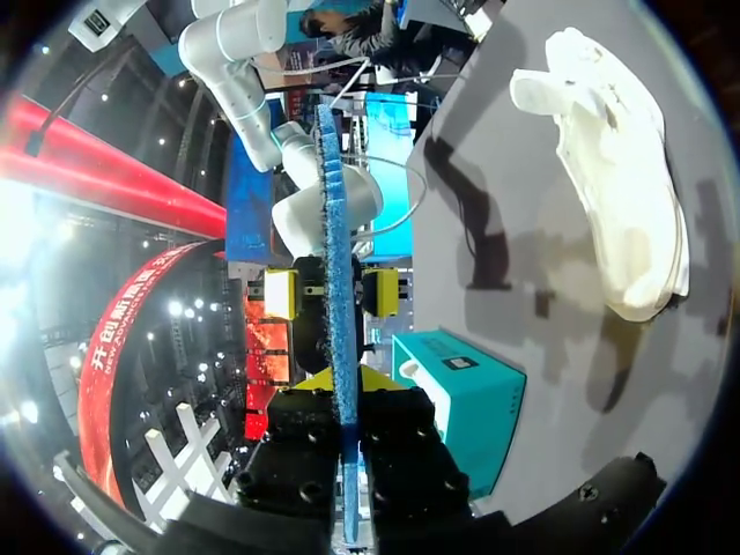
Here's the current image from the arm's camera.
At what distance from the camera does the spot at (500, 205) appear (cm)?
Approximately 36.4 centimeters
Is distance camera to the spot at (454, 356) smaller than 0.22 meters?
No
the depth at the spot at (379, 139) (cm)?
Approximately 218.0 centimeters
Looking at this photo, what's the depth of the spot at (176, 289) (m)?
Approximately 4.109 meters
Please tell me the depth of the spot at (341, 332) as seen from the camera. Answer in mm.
Approximately 73 millimeters
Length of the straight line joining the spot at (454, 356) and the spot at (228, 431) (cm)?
Approximately 736.6 centimeters
